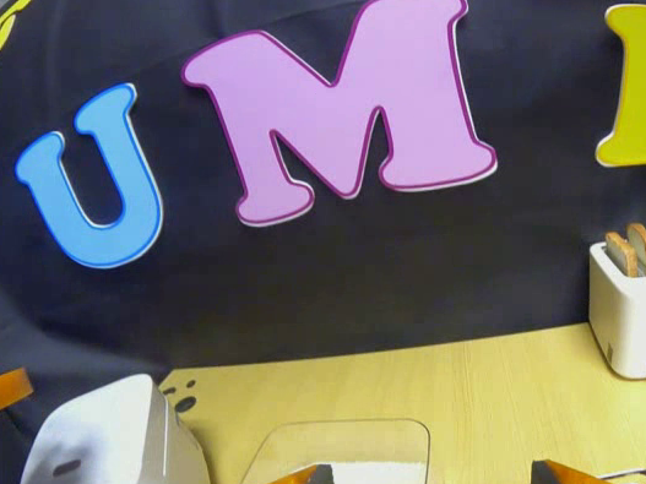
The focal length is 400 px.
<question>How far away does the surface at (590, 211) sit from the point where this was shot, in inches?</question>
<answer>19.3 in</answer>
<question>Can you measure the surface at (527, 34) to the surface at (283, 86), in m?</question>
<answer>0.302 m</answer>
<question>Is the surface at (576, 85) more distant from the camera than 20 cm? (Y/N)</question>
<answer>Y</answer>
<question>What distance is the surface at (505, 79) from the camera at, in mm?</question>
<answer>412 mm</answer>
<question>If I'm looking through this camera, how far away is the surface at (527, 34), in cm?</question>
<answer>37.4 cm</answer>
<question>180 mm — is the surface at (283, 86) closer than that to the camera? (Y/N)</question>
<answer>N</answer>
